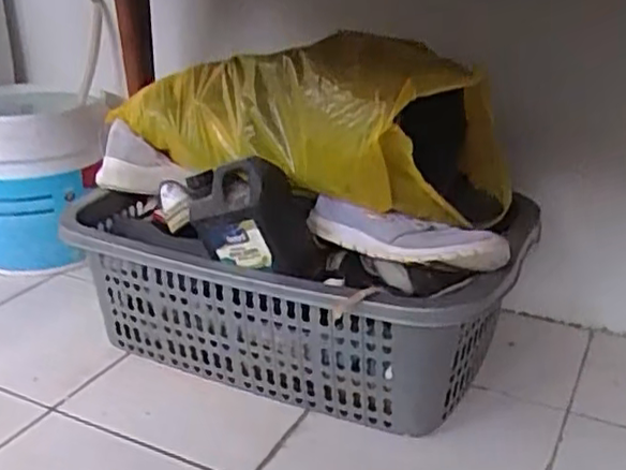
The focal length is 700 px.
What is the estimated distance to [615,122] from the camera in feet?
2.637

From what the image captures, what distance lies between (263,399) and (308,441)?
3.79 inches

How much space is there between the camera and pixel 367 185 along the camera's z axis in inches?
29.96

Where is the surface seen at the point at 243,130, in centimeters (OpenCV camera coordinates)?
(-8.2, -12.5, 83.1)

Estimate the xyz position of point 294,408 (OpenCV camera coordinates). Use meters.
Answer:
(-0.024, 0.220, 0.886)

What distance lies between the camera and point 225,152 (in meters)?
0.875

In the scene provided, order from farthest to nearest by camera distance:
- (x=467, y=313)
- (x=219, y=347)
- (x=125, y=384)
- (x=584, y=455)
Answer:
(x=125, y=384) > (x=219, y=347) > (x=584, y=455) > (x=467, y=313)

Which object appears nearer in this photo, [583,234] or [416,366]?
[416,366]

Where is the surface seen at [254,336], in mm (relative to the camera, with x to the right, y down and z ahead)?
(-72, 125, 863)

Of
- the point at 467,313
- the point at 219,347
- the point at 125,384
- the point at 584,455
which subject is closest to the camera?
the point at 467,313

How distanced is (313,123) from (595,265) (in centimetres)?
49.6

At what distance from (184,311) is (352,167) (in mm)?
305

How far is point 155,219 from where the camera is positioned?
1.000m

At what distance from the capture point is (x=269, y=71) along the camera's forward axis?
0.810 m

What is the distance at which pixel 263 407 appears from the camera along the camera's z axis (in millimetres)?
913

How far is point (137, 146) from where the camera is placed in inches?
38.05

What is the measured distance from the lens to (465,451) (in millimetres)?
809

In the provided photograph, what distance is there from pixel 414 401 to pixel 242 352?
22.4 cm

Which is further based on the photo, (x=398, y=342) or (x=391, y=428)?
(x=391, y=428)

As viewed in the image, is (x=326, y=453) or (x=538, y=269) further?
(x=538, y=269)

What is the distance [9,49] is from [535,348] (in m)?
1.097

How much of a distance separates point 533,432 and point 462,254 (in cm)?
27.4

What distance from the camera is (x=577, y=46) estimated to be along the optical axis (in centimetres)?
66.8
